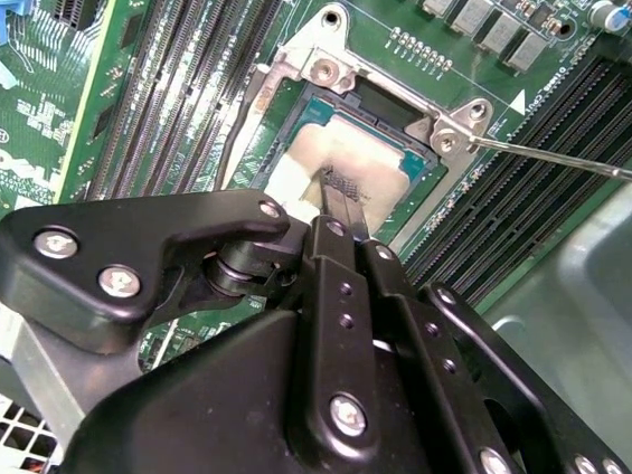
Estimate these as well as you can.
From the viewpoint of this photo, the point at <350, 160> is 14.6 centimeters away.
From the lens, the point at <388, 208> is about 15.6 centimeters away.
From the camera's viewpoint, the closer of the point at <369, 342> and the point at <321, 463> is the point at <321, 463>.
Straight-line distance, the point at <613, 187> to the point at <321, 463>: 15.4 centimeters.
